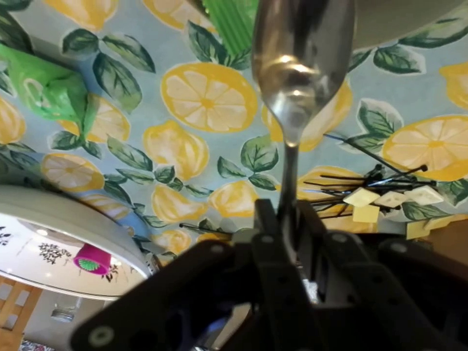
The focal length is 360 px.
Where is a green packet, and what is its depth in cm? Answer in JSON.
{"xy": [50, 87], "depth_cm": 26.8}
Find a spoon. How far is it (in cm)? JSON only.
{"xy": [303, 33], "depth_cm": 13.5}
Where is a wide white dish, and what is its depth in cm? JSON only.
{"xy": [17, 229], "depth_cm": 58.5}
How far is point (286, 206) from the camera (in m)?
0.163
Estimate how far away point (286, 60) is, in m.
0.140
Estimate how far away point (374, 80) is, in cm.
24.8
